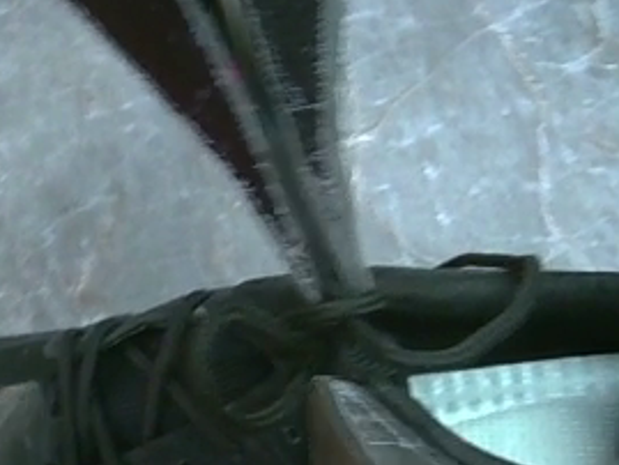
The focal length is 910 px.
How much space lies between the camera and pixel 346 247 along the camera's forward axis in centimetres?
17.0

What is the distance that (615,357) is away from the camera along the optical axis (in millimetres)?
265

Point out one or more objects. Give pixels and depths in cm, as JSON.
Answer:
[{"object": "shoe", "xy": [208, 463], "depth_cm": 21.8}]

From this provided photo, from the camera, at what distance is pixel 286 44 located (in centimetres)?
13.7

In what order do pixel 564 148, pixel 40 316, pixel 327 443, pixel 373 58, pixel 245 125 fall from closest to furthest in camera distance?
pixel 327 443 → pixel 245 125 → pixel 40 316 → pixel 564 148 → pixel 373 58

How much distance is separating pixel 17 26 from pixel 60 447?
0.255 meters

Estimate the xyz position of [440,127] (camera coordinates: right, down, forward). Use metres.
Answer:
(0.052, -0.042, 0.379)

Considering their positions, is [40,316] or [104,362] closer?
[104,362]

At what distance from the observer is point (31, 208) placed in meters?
0.366

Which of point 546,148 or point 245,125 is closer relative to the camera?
point 245,125

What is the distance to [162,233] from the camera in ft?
1.170

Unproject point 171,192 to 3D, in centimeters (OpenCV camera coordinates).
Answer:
(-5.7, -1.6, 36.7)

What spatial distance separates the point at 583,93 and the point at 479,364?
0.527ft

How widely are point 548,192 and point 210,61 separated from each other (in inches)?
9.74

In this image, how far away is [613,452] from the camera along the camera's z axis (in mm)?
253

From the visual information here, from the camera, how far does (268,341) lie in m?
0.216

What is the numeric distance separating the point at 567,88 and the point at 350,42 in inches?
3.59

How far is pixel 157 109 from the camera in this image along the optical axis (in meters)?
0.390
